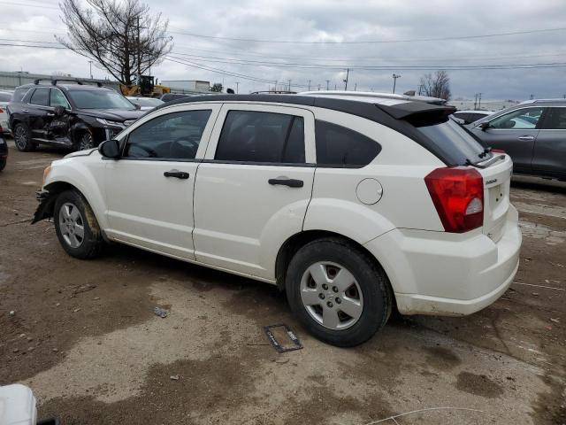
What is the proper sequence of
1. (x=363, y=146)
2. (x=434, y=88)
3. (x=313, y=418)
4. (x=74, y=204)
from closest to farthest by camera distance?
(x=313, y=418) → (x=363, y=146) → (x=74, y=204) → (x=434, y=88)

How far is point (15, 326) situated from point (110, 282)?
94 cm

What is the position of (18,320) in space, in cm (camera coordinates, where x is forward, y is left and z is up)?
(355, 203, -83)

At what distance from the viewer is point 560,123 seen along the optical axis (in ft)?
28.4

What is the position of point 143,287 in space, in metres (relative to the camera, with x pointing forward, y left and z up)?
(4.20, 1.26, -0.68)

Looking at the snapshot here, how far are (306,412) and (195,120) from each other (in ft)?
7.93

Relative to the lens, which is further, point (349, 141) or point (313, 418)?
point (349, 141)

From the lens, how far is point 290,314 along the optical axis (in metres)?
3.72

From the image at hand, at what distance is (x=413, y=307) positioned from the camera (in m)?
2.90

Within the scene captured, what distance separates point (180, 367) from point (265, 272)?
0.90 m

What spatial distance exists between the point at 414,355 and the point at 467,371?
1.14 ft

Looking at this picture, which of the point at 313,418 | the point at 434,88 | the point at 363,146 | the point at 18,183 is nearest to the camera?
the point at 313,418

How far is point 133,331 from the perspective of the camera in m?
3.41

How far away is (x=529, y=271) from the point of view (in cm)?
477

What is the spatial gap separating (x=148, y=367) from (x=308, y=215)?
142 cm

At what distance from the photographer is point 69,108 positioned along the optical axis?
11.0 metres

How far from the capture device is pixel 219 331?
3.44m

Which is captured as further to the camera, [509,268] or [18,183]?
[18,183]

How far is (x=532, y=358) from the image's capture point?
3.18m

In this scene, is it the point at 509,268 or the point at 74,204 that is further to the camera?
the point at 74,204

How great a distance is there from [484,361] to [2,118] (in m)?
16.1

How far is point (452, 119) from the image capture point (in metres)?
3.60

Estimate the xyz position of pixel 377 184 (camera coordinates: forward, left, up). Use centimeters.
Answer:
(287, -58, 17)
